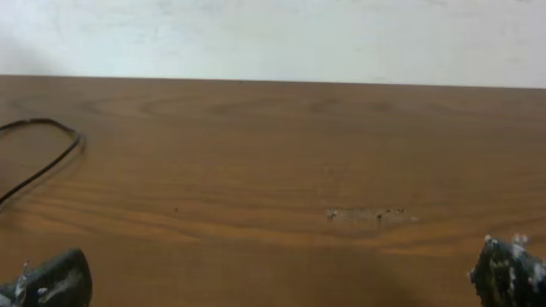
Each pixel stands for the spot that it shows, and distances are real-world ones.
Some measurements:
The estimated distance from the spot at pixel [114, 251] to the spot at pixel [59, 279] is 10 inches.
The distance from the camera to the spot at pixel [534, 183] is 15 inches.
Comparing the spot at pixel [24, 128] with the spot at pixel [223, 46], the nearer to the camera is the spot at pixel [24, 128].
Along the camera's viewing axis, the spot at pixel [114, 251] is 13 inches out.
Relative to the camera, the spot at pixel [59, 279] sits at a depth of 3 inches.
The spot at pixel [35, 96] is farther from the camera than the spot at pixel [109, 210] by 8 inches.
